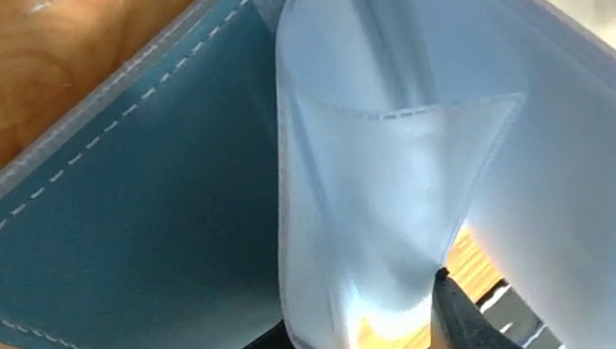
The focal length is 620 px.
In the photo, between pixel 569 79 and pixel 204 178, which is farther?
pixel 204 178

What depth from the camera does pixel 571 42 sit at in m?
0.078

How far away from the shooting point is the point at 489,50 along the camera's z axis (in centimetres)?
9.2

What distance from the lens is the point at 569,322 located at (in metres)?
0.105

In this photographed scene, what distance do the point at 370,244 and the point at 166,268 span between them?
3.9 cm

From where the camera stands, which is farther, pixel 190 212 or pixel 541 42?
pixel 190 212

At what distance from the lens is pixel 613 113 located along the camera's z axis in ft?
0.244

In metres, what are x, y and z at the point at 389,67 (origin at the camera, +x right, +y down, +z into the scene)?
(0.014, -0.018, 0.106)

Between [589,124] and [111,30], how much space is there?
0.215 ft

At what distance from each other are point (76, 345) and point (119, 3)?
5.6cm

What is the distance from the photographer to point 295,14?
0.095m

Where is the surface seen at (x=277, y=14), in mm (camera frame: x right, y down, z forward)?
(-4, -24, 95)

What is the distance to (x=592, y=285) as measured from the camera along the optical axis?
0.094 metres

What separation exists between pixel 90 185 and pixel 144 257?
1.8 centimetres

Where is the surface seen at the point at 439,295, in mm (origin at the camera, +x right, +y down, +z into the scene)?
(27, 25, 122)

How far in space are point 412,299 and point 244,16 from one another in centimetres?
7.6

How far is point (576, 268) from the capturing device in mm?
96

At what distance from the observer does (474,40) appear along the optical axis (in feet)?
0.307

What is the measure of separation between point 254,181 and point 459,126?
37mm

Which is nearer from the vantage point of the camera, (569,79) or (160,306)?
(569,79)

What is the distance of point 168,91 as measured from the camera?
93 millimetres
